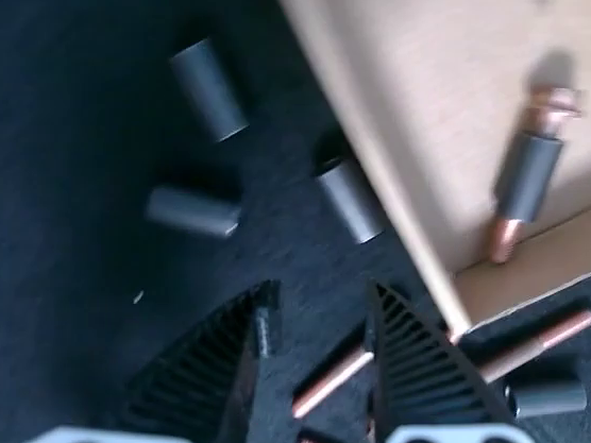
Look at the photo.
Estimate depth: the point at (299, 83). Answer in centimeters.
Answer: That's 20.0 cm.
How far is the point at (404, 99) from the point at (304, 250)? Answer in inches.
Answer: It's about 3.2 in.
